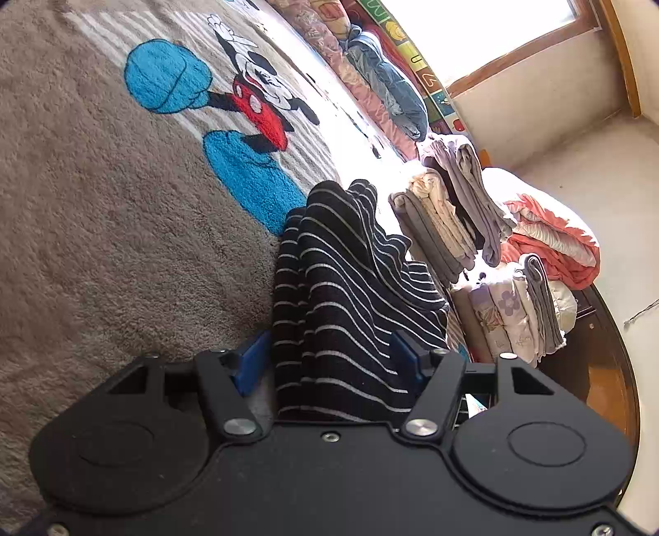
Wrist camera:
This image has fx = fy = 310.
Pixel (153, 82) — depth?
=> around 6.2 in
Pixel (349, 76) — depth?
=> around 41.7 in
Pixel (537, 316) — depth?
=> around 22.8 in
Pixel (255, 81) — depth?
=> around 12.2 in
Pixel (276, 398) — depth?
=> around 5.0 in
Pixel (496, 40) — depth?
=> around 51.7 in
